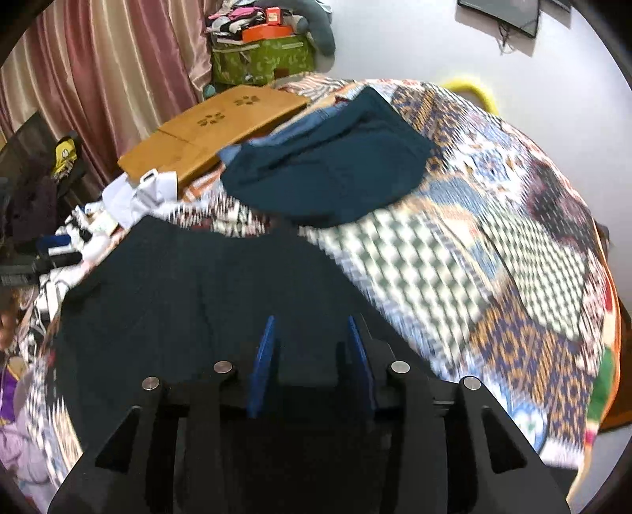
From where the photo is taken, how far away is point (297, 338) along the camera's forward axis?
15.0 centimetres

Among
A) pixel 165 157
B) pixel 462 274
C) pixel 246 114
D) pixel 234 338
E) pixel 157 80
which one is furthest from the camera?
pixel 157 80

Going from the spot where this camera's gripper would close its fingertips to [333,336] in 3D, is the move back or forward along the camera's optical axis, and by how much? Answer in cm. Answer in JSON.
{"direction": "forward", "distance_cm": 2.2}

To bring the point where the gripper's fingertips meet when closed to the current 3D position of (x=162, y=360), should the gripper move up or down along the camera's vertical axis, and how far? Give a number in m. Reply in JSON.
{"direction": "down", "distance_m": 0.032}

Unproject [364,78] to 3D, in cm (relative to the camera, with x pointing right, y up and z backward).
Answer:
(34.1, 112.9, -116.4)

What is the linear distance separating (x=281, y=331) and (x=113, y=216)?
2.099 ft

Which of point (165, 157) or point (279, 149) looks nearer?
point (279, 149)

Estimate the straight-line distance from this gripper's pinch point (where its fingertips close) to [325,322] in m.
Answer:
0.030

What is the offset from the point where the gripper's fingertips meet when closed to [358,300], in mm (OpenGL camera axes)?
(33, 10, -39)

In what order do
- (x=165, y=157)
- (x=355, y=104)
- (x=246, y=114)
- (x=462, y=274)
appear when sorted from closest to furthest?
1. (x=462, y=274)
2. (x=355, y=104)
3. (x=165, y=157)
4. (x=246, y=114)

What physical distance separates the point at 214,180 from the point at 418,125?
46.2 centimetres

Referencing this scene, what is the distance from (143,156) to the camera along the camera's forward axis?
0.489 metres

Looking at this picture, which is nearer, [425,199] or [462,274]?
[462,274]

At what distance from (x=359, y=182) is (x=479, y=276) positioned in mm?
209

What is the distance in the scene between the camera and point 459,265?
0.225 meters

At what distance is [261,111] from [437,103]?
45.2cm

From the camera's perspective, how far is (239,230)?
325 millimetres

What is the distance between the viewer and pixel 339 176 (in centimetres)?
34.1

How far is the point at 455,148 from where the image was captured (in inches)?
16.23

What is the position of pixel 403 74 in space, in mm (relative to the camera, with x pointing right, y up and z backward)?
(531, 1044, -993)

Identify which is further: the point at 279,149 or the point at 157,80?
the point at 157,80

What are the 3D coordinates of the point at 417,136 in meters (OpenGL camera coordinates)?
(0.196, 0.226, -0.368)

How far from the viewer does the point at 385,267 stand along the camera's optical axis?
22.0 cm

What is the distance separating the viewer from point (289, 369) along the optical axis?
0.136 m

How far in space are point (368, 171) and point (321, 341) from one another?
28.6 centimetres

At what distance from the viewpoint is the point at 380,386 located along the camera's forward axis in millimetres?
70

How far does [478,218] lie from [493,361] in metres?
0.173
